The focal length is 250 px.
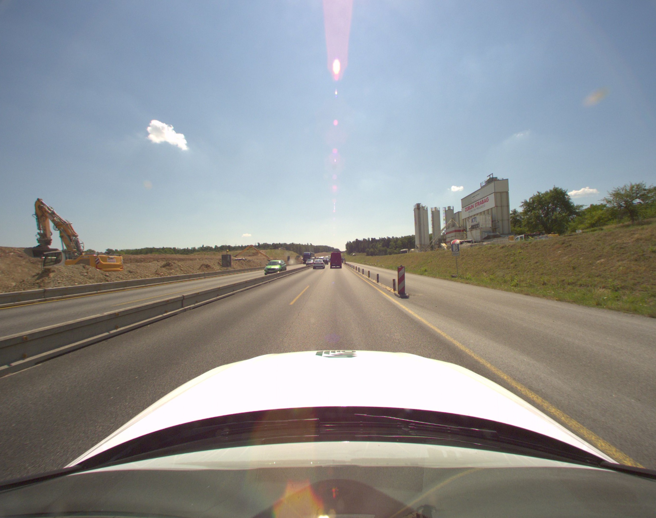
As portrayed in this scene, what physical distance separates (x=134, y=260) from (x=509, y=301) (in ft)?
200

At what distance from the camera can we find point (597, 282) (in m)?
10.8

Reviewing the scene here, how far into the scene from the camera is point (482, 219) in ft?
174

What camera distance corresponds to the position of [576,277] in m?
11.9

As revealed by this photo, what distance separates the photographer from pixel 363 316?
651cm

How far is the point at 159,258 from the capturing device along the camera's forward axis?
186ft

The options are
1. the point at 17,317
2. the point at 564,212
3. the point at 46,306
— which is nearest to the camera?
the point at 17,317

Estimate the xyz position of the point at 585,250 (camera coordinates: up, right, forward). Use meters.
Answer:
(0.41, 14.15, 13.72)

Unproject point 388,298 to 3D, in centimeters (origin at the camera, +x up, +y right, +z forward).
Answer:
(-153, 211, 921)

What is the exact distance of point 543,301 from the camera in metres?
8.44

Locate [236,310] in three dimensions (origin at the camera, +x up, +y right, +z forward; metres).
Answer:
(-1.60, -2.92, 7.45)

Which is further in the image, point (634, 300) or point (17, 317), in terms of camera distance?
point (634, 300)

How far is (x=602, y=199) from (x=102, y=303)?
218 feet

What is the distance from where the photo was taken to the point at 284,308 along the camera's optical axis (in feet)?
25.7

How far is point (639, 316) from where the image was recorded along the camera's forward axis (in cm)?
648

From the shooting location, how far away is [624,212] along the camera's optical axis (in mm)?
41779

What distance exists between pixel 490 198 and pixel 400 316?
6169 cm

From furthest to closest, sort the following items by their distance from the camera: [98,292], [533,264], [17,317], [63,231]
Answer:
[63,231] → [533,264] → [98,292] → [17,317]

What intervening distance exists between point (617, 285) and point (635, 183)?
50.2 metres

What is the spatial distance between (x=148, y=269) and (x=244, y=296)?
168 ft

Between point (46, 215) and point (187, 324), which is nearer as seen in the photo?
point (187, 324)

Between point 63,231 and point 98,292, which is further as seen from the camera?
point 63,231

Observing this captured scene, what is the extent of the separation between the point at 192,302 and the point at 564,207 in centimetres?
6805
